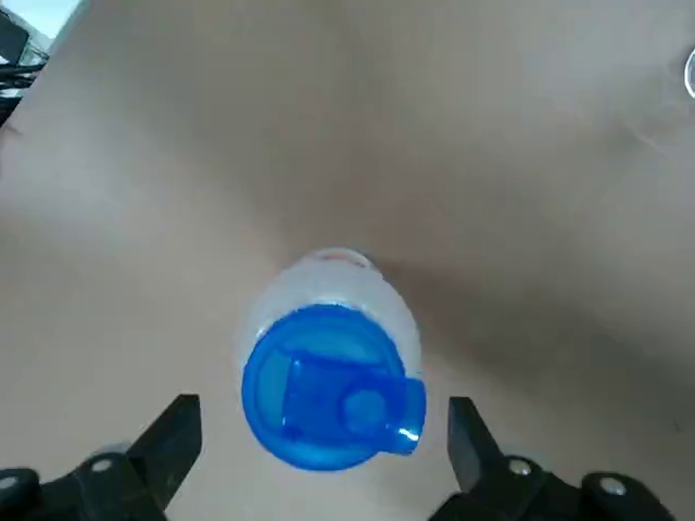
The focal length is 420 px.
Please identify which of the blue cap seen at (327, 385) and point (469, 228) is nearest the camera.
the blue cap seen at (327, 385)
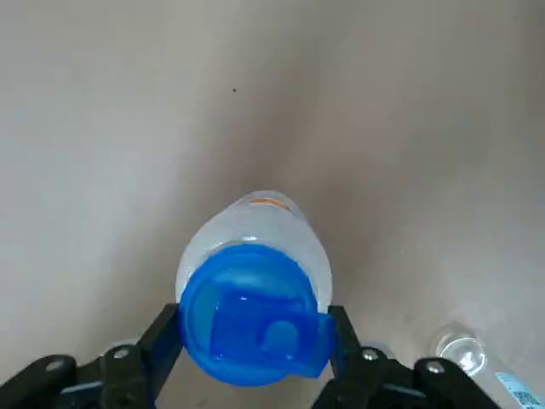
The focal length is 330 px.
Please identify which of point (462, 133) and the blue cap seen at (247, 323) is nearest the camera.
the blue cap seen at (247, 323)
